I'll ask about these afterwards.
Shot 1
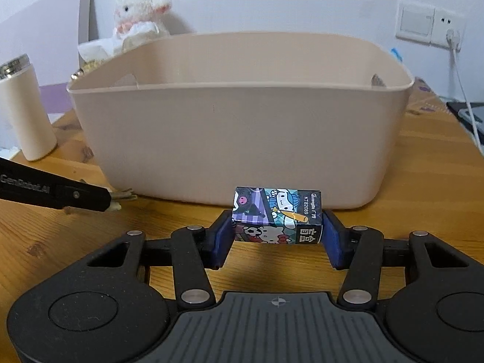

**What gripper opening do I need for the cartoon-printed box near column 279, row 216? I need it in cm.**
Close to 2.8 cm.

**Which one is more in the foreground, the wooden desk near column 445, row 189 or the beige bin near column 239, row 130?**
The beige bin sits closer.

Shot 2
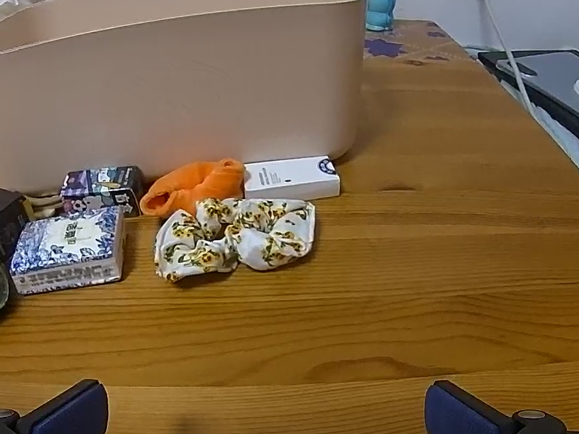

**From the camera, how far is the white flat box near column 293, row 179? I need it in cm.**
Roughly 30.1 cm from the viewpoint.

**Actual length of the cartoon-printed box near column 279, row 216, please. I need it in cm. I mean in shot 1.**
I make the cartoon-printed box near column 279, row 216 about 4.3 cm.

